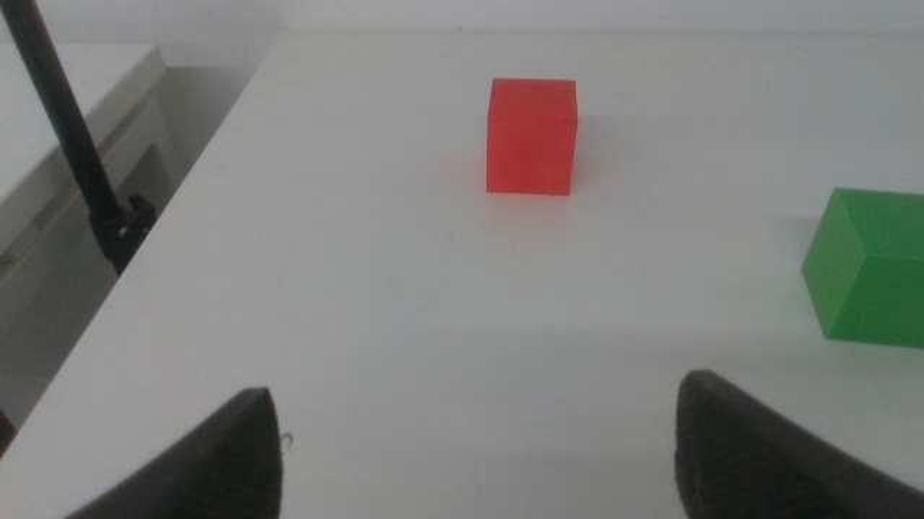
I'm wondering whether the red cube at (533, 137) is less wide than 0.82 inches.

No.

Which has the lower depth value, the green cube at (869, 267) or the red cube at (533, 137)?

green cube

